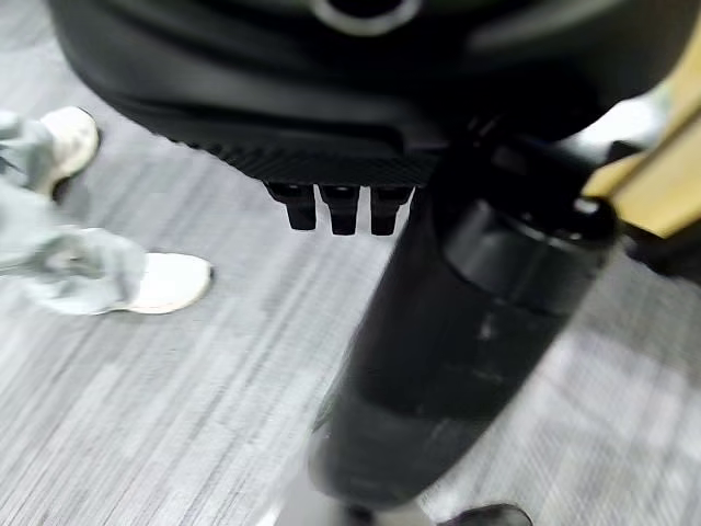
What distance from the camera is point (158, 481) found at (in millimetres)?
563

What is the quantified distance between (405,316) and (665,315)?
72.1 centimetres

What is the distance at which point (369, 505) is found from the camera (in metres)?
0.099

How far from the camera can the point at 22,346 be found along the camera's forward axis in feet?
2.128

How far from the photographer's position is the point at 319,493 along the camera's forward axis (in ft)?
0.421

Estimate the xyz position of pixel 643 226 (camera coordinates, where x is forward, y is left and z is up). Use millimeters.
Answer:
(567, -468, 83)

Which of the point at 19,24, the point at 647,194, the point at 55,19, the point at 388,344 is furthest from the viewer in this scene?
the point at 19,24

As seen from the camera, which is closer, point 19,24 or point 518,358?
point 518,358

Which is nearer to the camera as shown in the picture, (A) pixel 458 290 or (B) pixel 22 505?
(A) pixel 458 290

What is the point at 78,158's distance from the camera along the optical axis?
0.745 metres

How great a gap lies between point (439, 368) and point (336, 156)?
48 millimetres

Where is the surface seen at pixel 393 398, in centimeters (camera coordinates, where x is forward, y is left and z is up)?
(7.4, -0.6, -2.7)

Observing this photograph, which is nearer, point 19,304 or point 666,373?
point 666,373

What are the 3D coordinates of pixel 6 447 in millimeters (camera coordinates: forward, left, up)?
(597, 663, -316)

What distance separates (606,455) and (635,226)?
386mm

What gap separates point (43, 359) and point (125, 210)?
328mm

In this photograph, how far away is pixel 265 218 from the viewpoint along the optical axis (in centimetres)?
68.5

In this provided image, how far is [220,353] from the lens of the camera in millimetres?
615

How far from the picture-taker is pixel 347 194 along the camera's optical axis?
0.126 meters

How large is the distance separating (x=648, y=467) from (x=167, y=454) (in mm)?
782

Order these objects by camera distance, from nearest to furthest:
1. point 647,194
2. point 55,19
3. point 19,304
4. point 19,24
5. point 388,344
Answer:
point 55,19, point 388,344, point 647,194, point 19,304, point 19,24

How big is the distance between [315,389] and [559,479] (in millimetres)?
410

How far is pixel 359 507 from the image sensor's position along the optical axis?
0.111m
